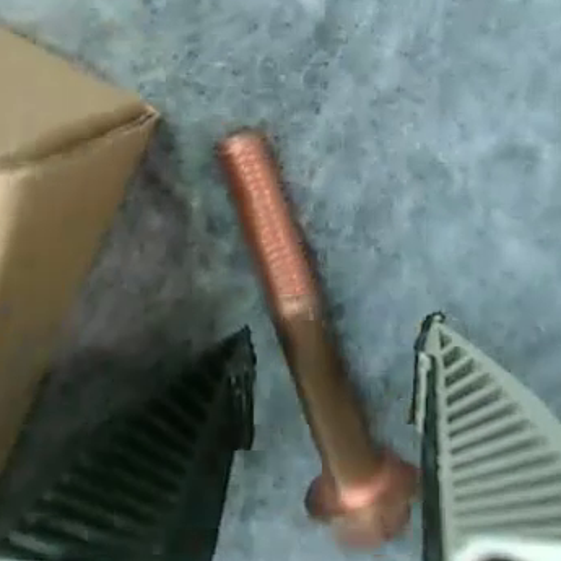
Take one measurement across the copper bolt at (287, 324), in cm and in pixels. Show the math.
True span ≈ 7.5 cm
Edge pixels: (234, 207), (385, 540)
Span in pixels = √((385 - 234)² + (540 - 207)²) = 366 px
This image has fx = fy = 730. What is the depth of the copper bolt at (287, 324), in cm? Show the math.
Depth = focal length · true span / span in pixels = 730 · 7.5 / 366 = 15.0 cm
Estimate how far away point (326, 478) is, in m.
0.153
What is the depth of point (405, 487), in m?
0.151
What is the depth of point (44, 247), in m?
0.117
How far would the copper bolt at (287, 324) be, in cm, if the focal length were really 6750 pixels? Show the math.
Depth = focal length · true span / span in pixels = 6750 · 7.5 / 366 = 138.3 cm
